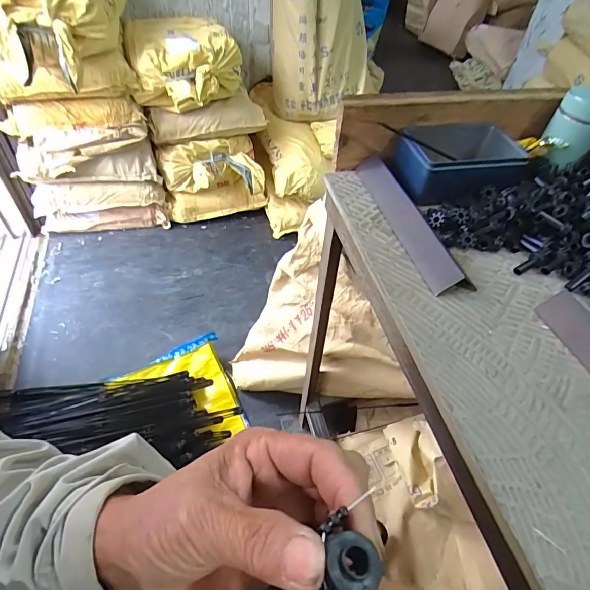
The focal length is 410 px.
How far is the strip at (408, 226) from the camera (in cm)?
49.2
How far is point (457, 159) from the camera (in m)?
0.52
